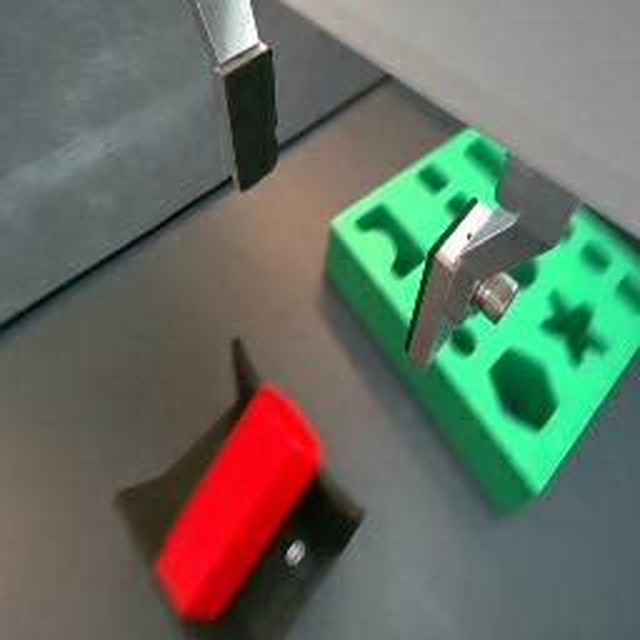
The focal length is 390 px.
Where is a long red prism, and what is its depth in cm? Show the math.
Location: (271, 451)
Edge pixels: (197, 484), (271, 531)
Size in pixels = √((271 − 197)² + (531 − 484)²) = 88 px
Actual size ≈ 4.8 cm
Distance = focal length × actual size ÷ size in pixels = 390 × 4.8 ÷ 88 = 21.3 cm
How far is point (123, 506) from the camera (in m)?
0.247
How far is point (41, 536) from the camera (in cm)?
26.9
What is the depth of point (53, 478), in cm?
28.5
